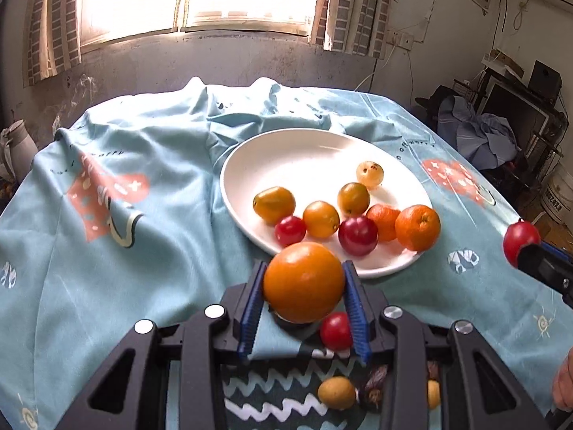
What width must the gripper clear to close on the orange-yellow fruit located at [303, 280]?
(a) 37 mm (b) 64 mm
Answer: (a)
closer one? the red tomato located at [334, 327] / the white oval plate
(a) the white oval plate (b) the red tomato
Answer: (b)
